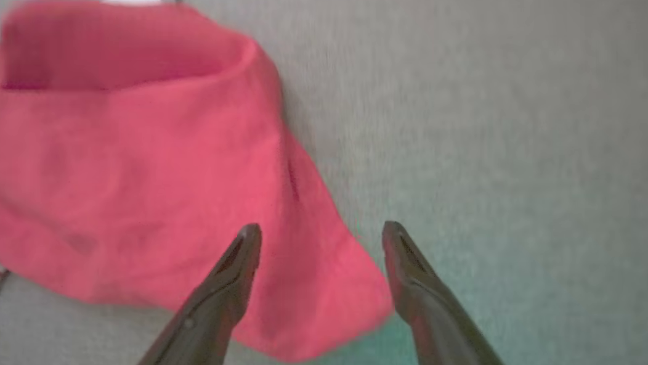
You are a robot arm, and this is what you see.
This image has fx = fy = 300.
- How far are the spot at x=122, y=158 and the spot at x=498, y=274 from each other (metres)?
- 0.19 m
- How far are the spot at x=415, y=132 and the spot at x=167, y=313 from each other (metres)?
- 0.16 m
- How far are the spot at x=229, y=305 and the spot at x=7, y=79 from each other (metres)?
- 0.18 m
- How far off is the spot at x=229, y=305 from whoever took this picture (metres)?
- 0.08 m
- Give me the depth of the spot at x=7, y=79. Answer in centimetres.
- 15 cm
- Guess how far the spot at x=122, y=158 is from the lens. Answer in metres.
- 0.15 m
